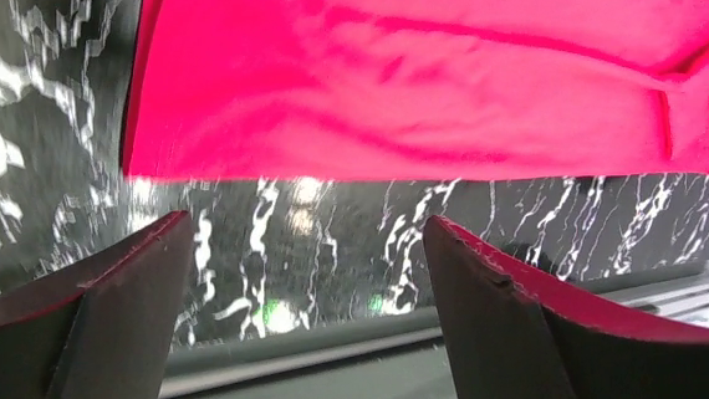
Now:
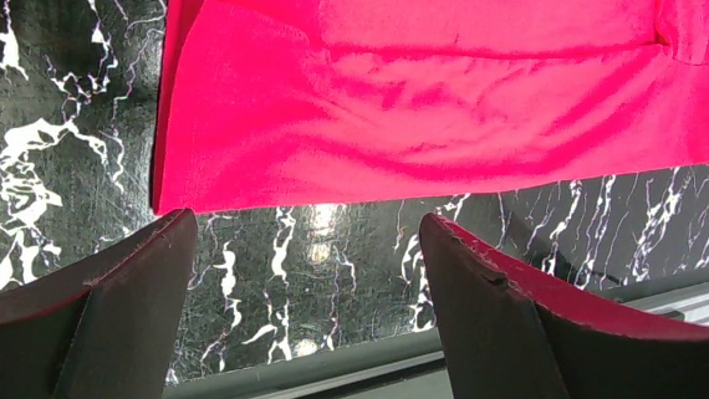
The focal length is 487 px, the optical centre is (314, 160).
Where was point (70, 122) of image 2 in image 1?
[35, 77]
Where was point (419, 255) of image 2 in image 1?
[405, 238]
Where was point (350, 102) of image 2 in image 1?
[345, 73]
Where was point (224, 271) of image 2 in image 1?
[199, 243]
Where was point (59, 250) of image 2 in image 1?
[20, 214]
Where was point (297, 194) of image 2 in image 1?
[282, 167]
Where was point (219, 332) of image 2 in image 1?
[191, 305]
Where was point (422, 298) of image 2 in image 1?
[403, 281]
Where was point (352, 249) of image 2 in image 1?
[335, 227]
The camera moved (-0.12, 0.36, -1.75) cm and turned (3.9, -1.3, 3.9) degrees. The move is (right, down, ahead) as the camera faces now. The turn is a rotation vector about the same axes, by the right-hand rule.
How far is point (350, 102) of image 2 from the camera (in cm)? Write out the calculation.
Match in image 1: (345, 73)
Lens distortion: small
Corrected for the turn = (345, 73) rotated by (-3.9, 1.3, -3.9) degrees = (351, 104)
Shift in y = 104 - 102 = 2 px, too small to triangulate
Depth ~ 29.1 cm
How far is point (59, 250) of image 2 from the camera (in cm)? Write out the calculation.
Match in image 1: (20, 214)
Lens distortion: small
Corrected for the turn = (20, 214) rotated by (-3.9, 1.3, -3.9) degrees = (37, 266)
Shift in x = 37 - 59 = -22 px
Pixels from centre = 37 - 314 = -277 px
Depth = (focal length * move right - pixels from centre * move ahead) / shift = (487 * (-0.12) - (-277) * (-1.75)) / (-22) = (-58.44 - 484.75) / (-22) = -543.19 / (-22) = 24.7 cm
